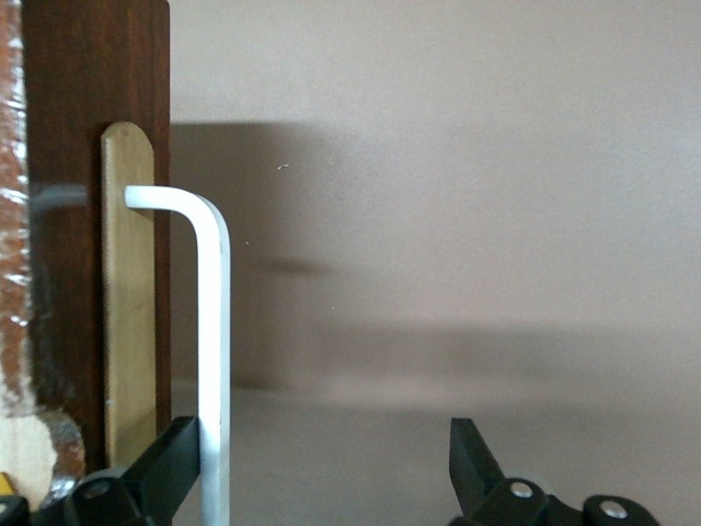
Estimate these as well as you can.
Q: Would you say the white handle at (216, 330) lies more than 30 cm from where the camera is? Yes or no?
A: No.
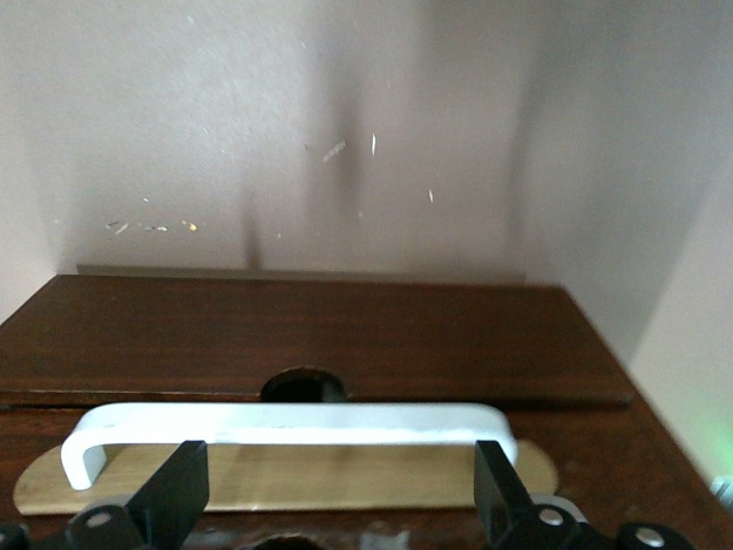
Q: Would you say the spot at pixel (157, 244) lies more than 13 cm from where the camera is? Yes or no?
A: Yes.
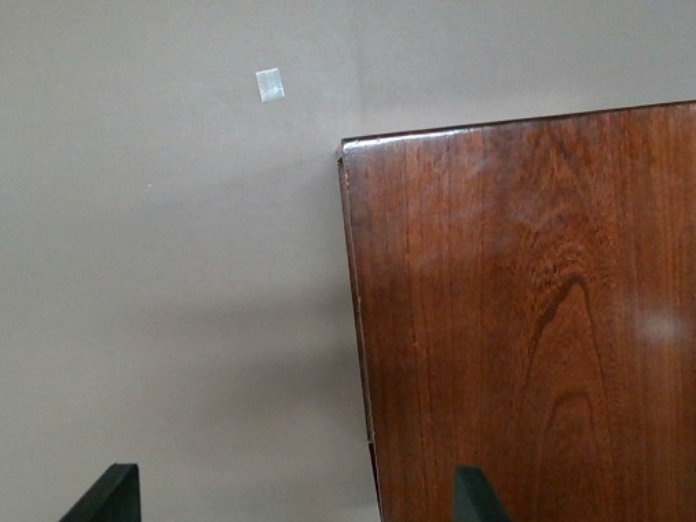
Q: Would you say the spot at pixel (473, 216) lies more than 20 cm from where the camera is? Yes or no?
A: Yes.
